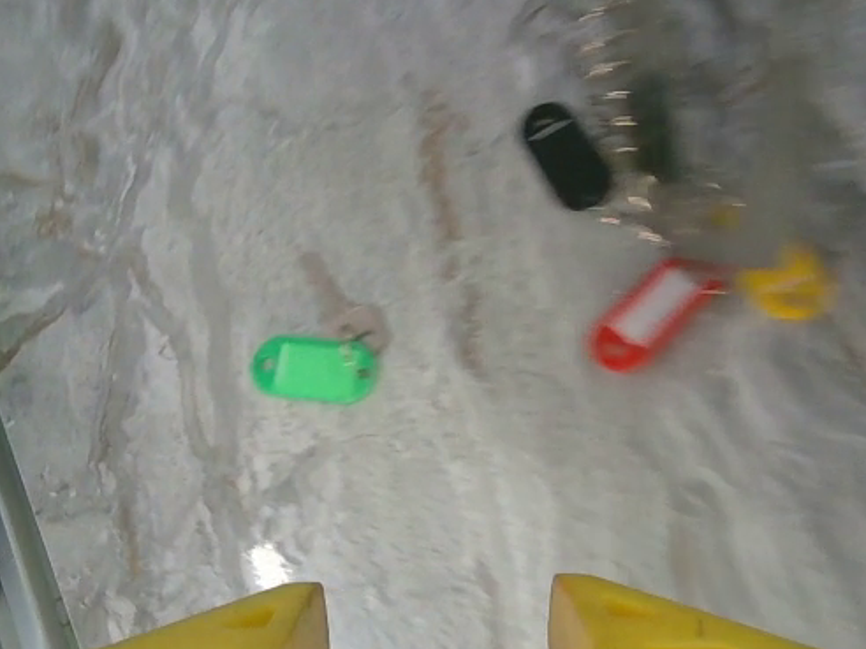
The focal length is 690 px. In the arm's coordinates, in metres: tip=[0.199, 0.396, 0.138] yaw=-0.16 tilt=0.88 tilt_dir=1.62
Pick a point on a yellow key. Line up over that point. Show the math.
Yellow key: pixel (785, 282)
Going straight down, the gripper lands at: (543, 632)
Error right in the image ~ 0.084 m
Error up in the image ~ 0.097 m
Image right, in the arm's axes = (cos(yaw), sin(yaw)) = (cos(-0.16), sin(-0.16)) = (0.987, -0.159)
Image up, in the arm's axes = (-sin(yaw), cos(yaw)) = (0.159, 0.987)
Move = error right * image right + error up * image up = 0.084 * (0.987, -0.159) + 0.097 * (0.159, 0.987) = (0.098, 0.082) m
New position = tip + move = (0.199, 0.396) + (0.098, 0.082) = (0.297, 0.478) m
Length of the move = sqrt(0.098**2 + 0.082**2) = 0.128 m
Already lined up (within 0.02 m)? 0.128 >= 0.02, so no
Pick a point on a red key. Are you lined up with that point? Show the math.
Red key: pixel (653, 313)
Going straight down, the gripper lands at: (543, 632)
Error right in the image ~ 0.043 m
Error up in the image ~ 0.088 m
Image right, in the arm's axes = (cos(yaw), sin(yaw)) = (cos(-0.16), sin(-0.16)) = (0.987, -0.159)
Image up, in the arm's axes = (-sin(yaw), cos(yaw)) = (0.159, 0.987)
Move = error right * image right + error up * image up = 0.043 * (0.987, -0.159) + 0.088 * (0.159, 0.987) = (0.056, 0.080) m
New position = tip + move = (0.199, 0.396) + (0.056, 0.080) = (0.255, 0.476) m
Length of the move = sqrt(0.056**2 + 0.080**2) = 0.098 m
Lined up (within 0.02 m)? 0.098 >= 0.02, so no
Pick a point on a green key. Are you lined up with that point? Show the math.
Green key: pixel (315, 368)
Going straight down, the gripper lands at: (543, 632)
Error right in the image ~ -0.072 m
Error up in the image ~ 0.089 m
Image right, in the arm's axes = (cos(yaw), sin(yaw)) = (cos(-0.16), sin(-0.16)) = (0.987, -0.159)
Image up, in the arm's axes = (-sin(yaw), cos(yaw)) = (0.159, 0.987)
Move = error right * image right + error up * image up = -0.072 * (0.987, -0.159) + 0.089 * (0.159, 0.987) = (-0.057, 0.099) m
New position = tip + move = (0.199, 0.396) + (-0.057, 0.099) = (0.142, 0.495) m
Length of the move = sqrt((-0.057)**2 + 0.099**2) = 0.114 m
Lined up (within 0.02 m)? 0.114 >= 0.02, so no
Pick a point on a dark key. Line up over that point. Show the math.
Dark key: pixel (567, 155)
Going straight down, the gripper lands at: (543, 632)
Error right in the image ~ 0.024 m
Error up in the image ~ 0.155 m
Image right, in the arm's axes = (cos(yaw), sin(yaw)) = (cos(-0.16), sin(-0.16)) = (0.987, -0.159)
Image up, in the arm's axes = (-sin(yaw), cos(yaw)) = (0.159, 0.987)
Move = error right * image right + error up * image up = 0.024 * (0.987, -0.159) + 0.155 * (0.159, 0.987) = (0.048, 0.149) m
New position = tip + move = (0.199, 0.396) + (0.048, 0.149) = (0.247, 0.545) m
Length of the move = sqrt(0.048**2 + 0.149**2) = 0.157 m
Already lined up (within 0.02 m)? 0.157 >= 0.02, so no
